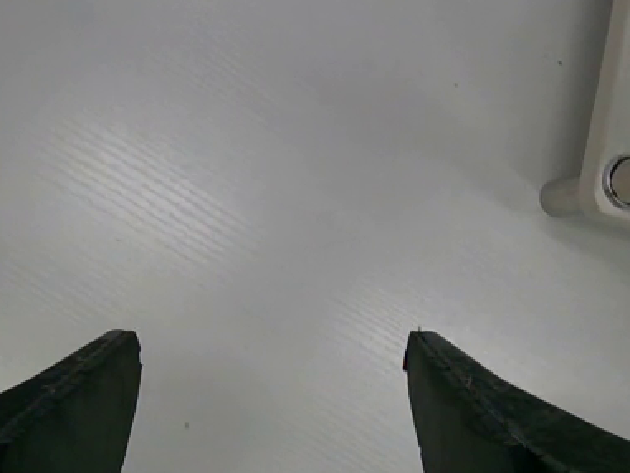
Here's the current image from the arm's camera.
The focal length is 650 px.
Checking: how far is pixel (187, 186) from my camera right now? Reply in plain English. The depth is 37.1 centimetres.
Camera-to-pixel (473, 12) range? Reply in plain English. I'd say 42.0 centimetres.
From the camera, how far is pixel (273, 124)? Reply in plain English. 38.5 centimetres, roughly.
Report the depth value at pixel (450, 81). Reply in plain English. Close to 41.3 centimetres.
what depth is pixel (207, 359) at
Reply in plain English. Depth: 36.6 centimetres.
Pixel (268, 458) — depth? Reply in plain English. I'd say 36.9 centimetres.
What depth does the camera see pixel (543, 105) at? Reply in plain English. About 42.6 centimetres.
